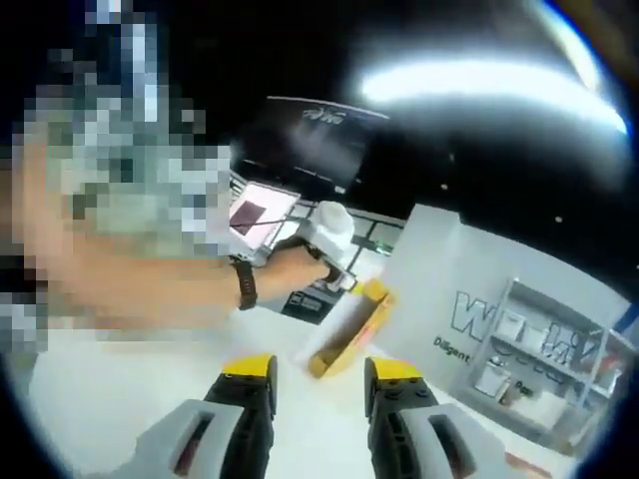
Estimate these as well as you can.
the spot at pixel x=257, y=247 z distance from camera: 63.4 centimeters
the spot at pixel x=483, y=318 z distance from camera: 180.1 centimeters
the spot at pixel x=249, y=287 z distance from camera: 25.1 centimeters
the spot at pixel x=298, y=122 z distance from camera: 68.5 centimeters
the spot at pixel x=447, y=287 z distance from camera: 225.9 centimeters
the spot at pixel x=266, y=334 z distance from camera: 48.6 centimeters
